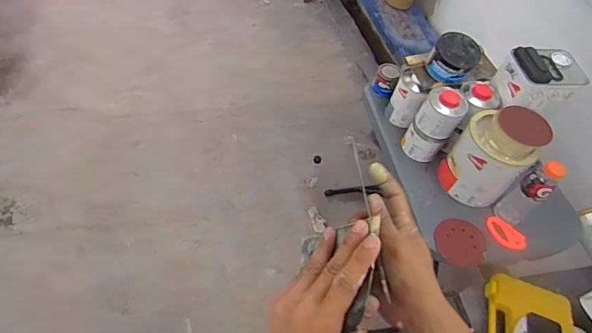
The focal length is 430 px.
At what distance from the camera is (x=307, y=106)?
2.284 m

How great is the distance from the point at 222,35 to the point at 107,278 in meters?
1.444

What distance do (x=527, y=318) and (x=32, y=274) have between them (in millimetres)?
1619

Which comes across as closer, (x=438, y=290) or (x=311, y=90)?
(x=438, y=290)

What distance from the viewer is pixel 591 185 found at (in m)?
1.365

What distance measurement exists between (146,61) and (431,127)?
5.716 ft

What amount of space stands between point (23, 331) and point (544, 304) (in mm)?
1636

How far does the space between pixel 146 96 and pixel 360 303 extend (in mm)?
2001

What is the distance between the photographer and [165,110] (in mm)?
2088

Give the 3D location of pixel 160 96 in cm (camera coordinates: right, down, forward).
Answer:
(-70.2, -36.4, 214.8)

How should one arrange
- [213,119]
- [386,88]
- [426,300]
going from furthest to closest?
[213,119] → [386,88] → [426,300]

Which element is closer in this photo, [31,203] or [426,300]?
[426,300]

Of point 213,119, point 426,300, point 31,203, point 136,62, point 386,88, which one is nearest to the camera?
point 426,300

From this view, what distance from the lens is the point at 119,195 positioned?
1781 mm

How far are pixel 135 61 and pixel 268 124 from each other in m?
0.880

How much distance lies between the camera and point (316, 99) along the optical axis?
7.455ft

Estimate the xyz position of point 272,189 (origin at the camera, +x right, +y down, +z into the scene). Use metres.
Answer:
(-0.103, 0.095, 1.843)

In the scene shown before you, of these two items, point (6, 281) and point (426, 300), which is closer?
point (426, 300)

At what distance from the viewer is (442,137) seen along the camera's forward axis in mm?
1122

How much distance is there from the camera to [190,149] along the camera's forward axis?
1938 mm

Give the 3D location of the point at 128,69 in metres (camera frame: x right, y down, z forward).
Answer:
(-0.909, -0.527, 2.235)

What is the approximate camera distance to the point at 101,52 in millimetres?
2297

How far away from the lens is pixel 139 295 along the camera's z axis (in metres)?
1.602
